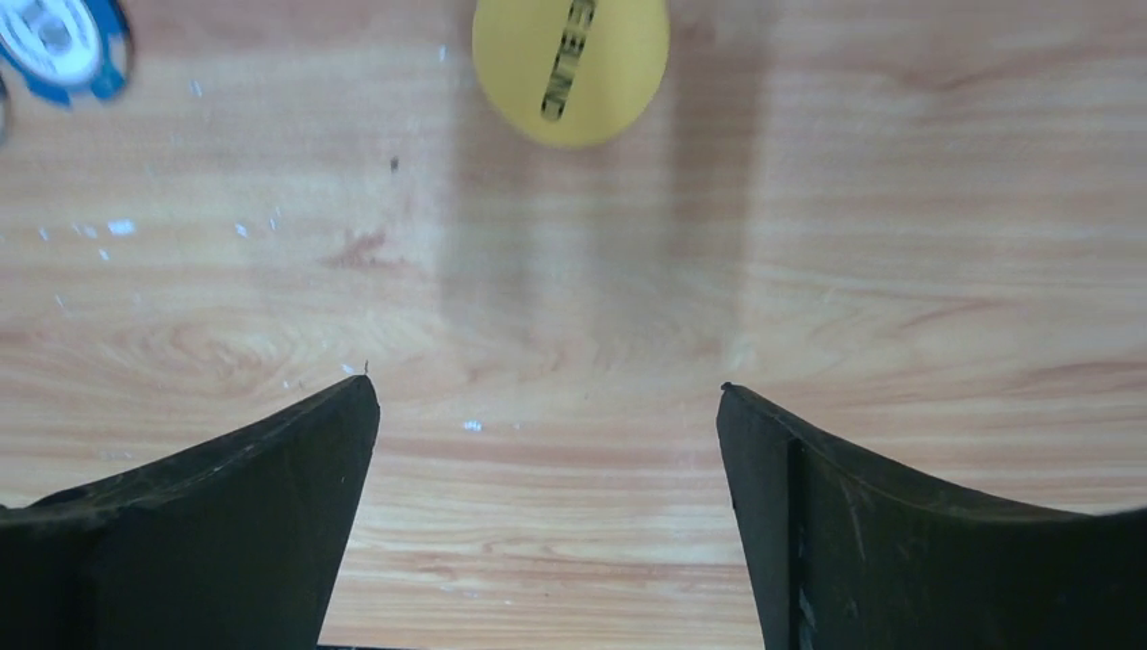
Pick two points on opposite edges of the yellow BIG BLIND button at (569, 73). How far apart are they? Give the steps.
Actual size ≈ 4.7 cm
Edges: (476, 73), (663, 73)
Size in the image = 663 − 476 = 187 px
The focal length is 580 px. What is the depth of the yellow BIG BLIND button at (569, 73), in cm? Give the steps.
Distance = focal length × actual size ÷ size in the image = 580 × 4.7 ÷ 187 = 14.6 cm
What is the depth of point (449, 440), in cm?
20.9
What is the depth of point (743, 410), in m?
0.125
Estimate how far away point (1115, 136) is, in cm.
14.5
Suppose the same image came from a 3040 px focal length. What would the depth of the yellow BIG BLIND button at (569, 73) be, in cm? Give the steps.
Distance = focal length × actual size ÷ size in the image = 3040 × 4.7 ÷ 187 = 76.4 cm
